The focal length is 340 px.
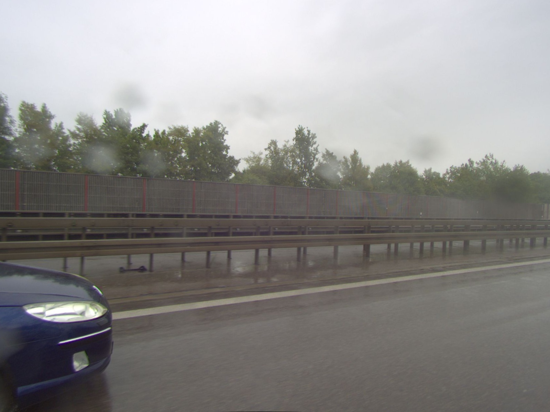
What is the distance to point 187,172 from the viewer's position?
29054 millimetres

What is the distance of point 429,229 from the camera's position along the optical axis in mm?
14558

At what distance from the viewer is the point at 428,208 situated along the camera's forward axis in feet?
151

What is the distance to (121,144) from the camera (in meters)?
27.0

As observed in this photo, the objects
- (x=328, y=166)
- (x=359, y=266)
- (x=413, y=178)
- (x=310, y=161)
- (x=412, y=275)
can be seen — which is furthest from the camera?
(x=413, y=178)

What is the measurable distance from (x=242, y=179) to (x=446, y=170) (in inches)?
1664

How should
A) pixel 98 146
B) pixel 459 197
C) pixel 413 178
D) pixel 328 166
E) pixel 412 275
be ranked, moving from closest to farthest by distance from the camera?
pixel 412 275 < pixel 98 146 < pixel 328 166 < pixel 413 178 < pixel 459 197

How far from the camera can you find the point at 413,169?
47182 millimetres

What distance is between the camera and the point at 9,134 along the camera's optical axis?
2260 cm

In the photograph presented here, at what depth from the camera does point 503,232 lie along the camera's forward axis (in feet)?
47.7

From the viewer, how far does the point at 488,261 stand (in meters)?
10.1

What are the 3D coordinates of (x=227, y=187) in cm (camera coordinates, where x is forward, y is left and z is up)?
(2979, 425, 153)

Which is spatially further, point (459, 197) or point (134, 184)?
point (459, 197)

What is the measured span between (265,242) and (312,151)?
32.4 metres

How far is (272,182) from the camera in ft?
116

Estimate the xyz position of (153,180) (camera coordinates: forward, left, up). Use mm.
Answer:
(26431, 9574, 1978)

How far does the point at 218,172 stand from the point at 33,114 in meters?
15.1

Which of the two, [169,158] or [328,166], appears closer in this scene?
[169,158]

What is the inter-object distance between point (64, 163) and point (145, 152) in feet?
19.5

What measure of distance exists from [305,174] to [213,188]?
13334 millimetres

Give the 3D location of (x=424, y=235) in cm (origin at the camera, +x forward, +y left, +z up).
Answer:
(1175, -509, -97)

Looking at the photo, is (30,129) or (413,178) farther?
(413,178)

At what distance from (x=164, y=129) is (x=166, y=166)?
165 inches
